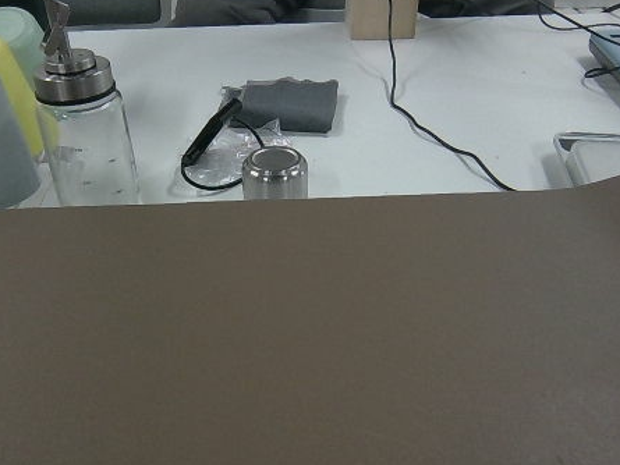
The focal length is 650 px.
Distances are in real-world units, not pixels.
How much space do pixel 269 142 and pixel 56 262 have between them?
0.355 meters

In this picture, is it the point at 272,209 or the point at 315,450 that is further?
the point at 272,209

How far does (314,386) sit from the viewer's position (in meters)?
0.280

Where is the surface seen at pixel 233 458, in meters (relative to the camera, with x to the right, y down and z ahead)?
(-0.030, 0.089, 0.248)

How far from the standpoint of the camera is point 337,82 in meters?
0.786

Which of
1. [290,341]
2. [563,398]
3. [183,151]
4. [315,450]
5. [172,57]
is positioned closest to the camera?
[315,450]

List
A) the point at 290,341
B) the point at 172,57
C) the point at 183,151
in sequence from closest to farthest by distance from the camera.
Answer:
1. the point at 290,341
2. the point at 183,151
3. the point at 172,57

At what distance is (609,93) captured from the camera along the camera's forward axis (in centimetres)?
80.3

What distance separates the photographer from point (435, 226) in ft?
1.260

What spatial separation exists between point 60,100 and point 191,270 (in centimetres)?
15.6

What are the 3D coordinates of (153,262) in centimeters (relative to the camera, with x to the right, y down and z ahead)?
(-8.6, 1.6, 35.3)

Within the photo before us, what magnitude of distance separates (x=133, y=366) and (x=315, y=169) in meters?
0.392

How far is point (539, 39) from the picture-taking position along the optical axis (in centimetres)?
96.2

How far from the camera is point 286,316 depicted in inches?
12.50

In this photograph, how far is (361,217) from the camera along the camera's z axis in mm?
391

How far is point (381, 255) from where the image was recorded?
1.179ft

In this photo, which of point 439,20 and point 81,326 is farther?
point 439,20

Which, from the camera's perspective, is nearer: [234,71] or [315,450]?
[315,450]

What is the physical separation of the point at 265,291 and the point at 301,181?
0.756 feet

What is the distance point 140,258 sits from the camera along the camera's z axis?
35.5cm

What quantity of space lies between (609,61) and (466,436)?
2.305 feet

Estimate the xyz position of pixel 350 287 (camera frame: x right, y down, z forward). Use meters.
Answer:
(0.021, 0.029, 0.336)

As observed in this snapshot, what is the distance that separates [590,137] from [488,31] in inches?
15.95
